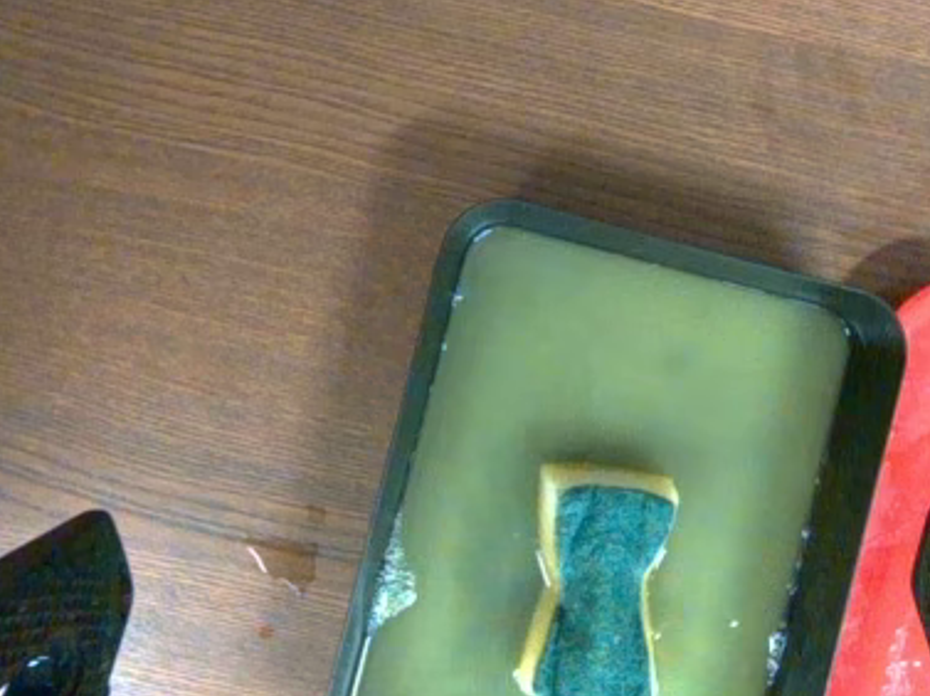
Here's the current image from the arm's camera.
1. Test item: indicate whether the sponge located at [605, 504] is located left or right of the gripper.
right
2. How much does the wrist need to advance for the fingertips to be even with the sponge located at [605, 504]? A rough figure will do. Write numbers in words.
seventeen centimetres
